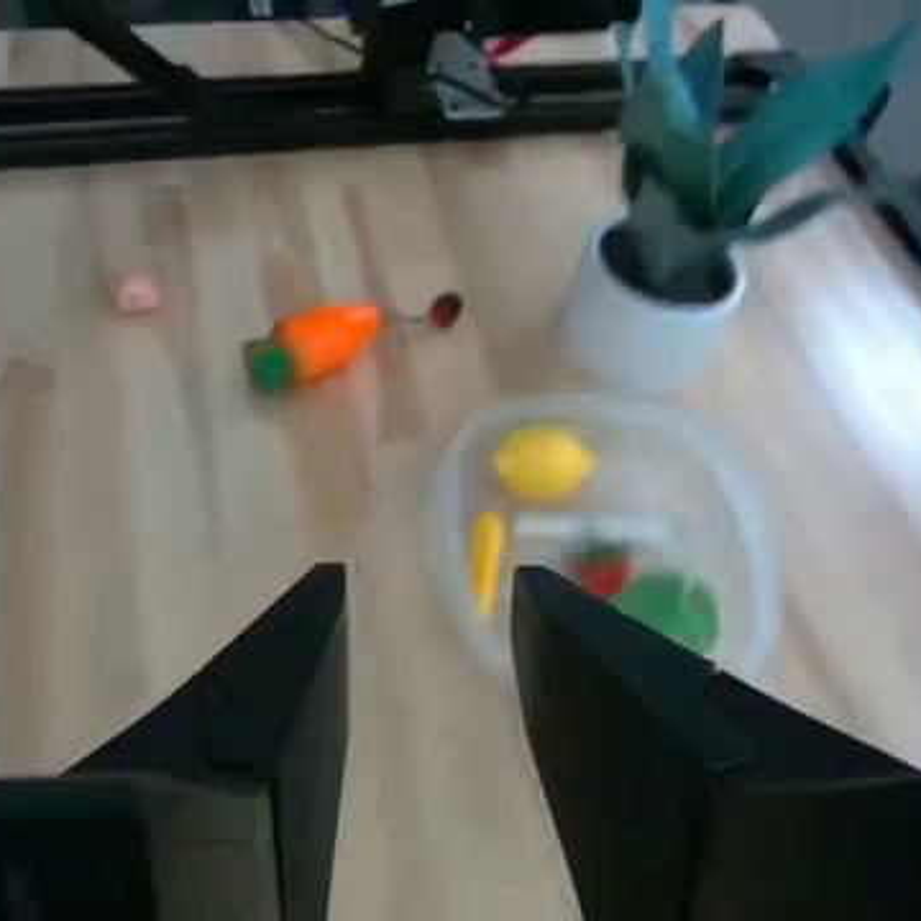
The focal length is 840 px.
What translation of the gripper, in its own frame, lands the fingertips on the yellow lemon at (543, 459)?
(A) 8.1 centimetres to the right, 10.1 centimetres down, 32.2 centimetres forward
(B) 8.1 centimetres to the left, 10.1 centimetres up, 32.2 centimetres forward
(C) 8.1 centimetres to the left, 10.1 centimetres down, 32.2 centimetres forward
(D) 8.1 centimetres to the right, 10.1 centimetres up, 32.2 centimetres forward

(A)

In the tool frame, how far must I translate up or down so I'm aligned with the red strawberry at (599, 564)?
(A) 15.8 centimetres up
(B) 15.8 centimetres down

(B)

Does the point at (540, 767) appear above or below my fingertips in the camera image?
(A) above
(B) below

(B)

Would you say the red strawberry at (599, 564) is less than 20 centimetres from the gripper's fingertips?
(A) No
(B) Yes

(A)

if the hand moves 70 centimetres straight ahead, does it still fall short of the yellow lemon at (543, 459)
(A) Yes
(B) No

(B)

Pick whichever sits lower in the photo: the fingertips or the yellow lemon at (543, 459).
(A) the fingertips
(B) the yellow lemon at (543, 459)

(A)

